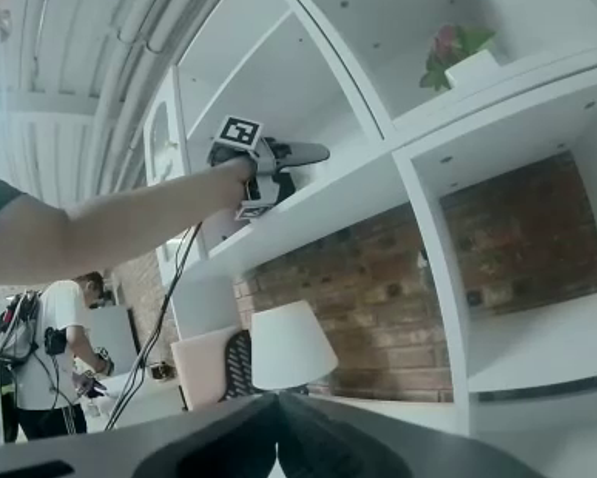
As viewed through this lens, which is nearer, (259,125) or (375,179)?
(375,179)

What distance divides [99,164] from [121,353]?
6.292 ft

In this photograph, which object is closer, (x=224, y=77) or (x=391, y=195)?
(x=391, y=195)

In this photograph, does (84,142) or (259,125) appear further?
(84,142)

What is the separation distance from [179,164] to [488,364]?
673 mm

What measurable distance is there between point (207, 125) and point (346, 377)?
29.74 inches

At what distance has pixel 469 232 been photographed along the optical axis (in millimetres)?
427

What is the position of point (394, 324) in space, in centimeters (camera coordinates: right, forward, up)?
(23.3, 51.6, -19.9)

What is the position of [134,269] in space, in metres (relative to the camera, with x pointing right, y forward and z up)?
(-1.587, 1.950, -0.246)

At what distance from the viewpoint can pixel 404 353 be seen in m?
0.492

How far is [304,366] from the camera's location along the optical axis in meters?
0.427

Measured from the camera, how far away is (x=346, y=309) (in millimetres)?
599

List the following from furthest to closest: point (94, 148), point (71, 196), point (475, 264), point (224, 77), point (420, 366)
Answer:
point (71, 196) > point (94, 148) > point (224, 77) > point (420, 366) > point (475, 264)

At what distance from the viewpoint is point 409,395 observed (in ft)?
1.543

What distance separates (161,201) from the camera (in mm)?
285

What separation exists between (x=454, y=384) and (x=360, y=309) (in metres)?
0.392

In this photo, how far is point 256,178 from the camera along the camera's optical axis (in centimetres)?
36.5

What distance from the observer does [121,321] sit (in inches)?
80.48

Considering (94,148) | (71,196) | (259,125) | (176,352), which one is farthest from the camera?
(71,196)

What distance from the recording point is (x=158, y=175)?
2.109ft

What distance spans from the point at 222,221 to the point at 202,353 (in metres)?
0.382

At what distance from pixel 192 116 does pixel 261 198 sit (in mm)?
429

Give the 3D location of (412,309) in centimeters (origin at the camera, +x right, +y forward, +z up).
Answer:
(26.4, 49.3, -15.3)
